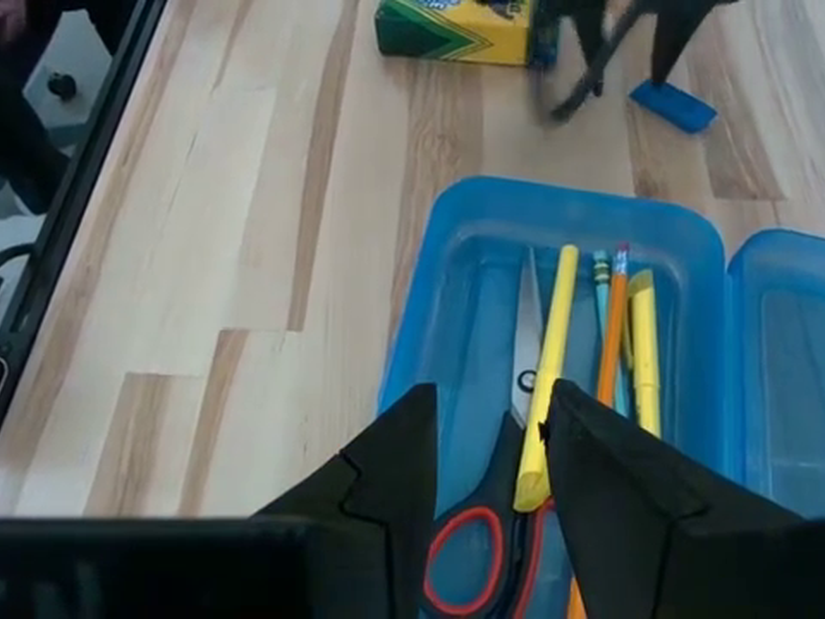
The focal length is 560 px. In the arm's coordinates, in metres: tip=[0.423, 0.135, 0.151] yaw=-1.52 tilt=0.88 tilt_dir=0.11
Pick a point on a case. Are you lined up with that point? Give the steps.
Case: at (451, 274)
Spot straight below the gripper: (488, 523)
Gap right in the image ≈ -0.016 m
Gap up in the image ≈ 0.126 m
Image right, in the arm's axes = (cos(yaw), sin(yaw)) = (cos(-1.52), sin(-1.52)) = (0.051, -0.999)
Image up, in the arm's axes = (-sin(yaw), cos(yaw)) = (0.999, 0.051)
Move = gap right × image right + gap up × image up = -0.016 × (0.051, -0.999) + 0.126 × (0.999, 0.051) = (0.125, 0.022) m
Goal = tip + move = (0.423, 0.135) + (0.125, 0.022) = (0.548, 0.157) m
Length of the move = √(0.125² + 0.022²) = 0.127 m
Lined up (within 0.02 m)? 0.127 ≥ 0.02, so no
